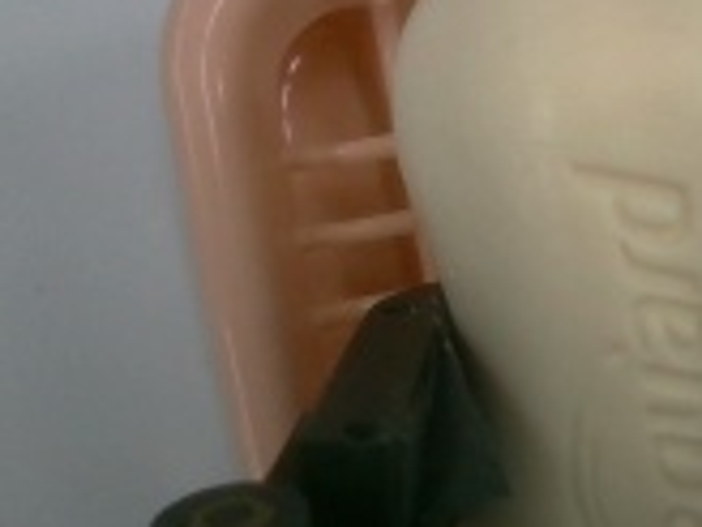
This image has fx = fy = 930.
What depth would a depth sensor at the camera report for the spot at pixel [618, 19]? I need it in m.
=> 0.075 meters
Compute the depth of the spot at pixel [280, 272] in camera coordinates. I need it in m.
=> 0.112 meters
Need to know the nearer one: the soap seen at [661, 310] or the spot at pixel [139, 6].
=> the soap seen at [661, 310]
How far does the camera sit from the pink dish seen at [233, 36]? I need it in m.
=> 0.108 meters
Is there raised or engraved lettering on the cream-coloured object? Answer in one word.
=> Yes
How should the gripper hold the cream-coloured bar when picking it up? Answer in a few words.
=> Firmly but gently, by its sides
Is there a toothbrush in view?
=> No, there is no toothbrush in view.
